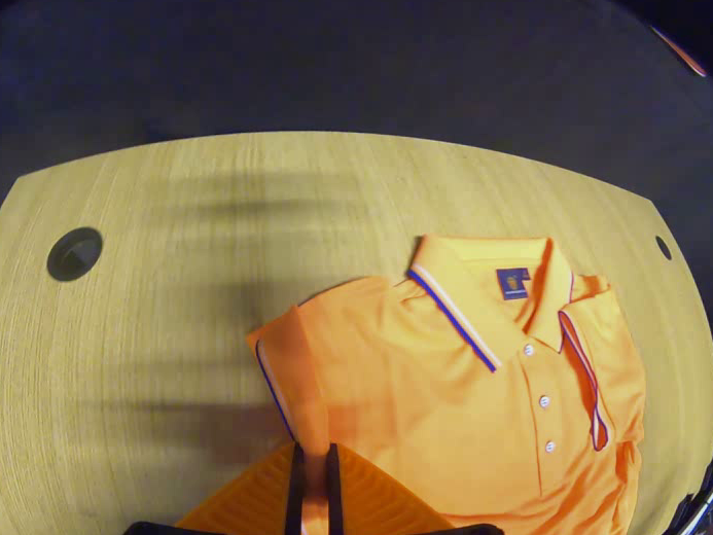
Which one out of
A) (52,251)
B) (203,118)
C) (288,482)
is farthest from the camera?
(203,118)

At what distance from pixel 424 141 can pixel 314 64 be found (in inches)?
6.80

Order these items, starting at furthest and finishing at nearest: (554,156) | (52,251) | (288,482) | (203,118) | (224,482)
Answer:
(554,156), (203,118), (52,251), (224,482), (288,482)

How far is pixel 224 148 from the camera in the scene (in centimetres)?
29.7

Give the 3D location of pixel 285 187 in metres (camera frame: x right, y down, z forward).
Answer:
(-0.060, -0.082, 0.280)

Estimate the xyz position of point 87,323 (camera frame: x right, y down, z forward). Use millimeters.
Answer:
(-193, 39, 177)

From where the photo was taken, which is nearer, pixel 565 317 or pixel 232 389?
pixel 232 389

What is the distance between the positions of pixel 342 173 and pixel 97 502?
0.368 m

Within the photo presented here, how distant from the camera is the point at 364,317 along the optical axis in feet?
0.722

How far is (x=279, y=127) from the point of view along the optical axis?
32.7 centimetres

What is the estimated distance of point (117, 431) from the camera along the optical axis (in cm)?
14.3

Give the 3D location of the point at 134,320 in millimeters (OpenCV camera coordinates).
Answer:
(-153, 37, 188)

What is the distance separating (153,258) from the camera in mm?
217

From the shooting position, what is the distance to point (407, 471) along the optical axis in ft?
0.552

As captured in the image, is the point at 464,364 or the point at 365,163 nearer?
the point at 464,364

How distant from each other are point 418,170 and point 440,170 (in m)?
0.031

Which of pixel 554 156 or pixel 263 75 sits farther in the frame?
pixel 554 156

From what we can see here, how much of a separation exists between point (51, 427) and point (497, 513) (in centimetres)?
33.2

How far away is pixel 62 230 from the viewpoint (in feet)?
0.692

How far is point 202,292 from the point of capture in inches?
8.29

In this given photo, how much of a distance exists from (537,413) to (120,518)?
315 millimetres

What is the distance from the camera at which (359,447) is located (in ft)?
0.569

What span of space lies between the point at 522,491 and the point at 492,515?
32 millimetres
